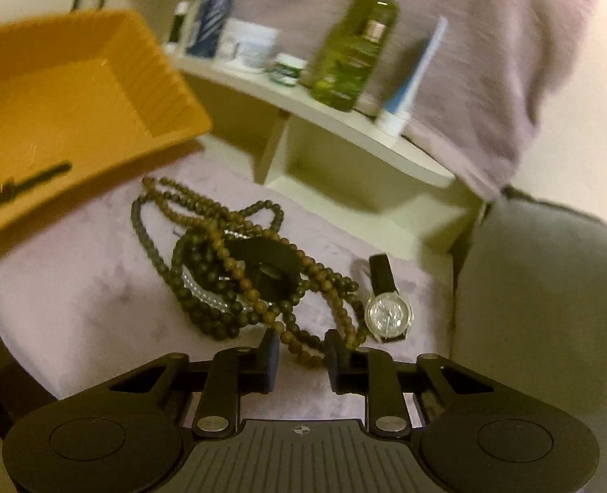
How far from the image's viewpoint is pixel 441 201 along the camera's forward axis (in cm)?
33.6

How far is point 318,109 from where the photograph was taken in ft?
0.843

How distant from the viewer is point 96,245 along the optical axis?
0.173 meters

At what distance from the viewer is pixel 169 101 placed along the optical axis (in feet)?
0.915

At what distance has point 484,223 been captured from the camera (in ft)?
0.926

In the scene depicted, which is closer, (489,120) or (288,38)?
(489,120)

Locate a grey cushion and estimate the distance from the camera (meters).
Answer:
(546, 308), 0.146 meters

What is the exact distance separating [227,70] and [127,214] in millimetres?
187

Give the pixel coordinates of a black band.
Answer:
(270, 263)

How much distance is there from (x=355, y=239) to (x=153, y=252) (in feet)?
0.614

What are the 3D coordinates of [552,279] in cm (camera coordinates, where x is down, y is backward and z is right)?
(2.0, -15.4, 17.0)

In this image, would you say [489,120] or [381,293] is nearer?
[381,293]

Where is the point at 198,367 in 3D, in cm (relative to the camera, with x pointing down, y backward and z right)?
(3.6, -8.2, -3.2)

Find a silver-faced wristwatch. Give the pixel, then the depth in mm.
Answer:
(387, 312), 203 mm

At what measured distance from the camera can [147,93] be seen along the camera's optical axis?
0.278 m

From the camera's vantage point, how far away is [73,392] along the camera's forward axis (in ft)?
0.339

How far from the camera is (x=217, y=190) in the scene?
27.2 centimetres

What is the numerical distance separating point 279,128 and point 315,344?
0.670ft

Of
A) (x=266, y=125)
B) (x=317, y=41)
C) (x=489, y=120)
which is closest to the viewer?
(x=489, y=120)

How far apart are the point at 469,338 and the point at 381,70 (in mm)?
276
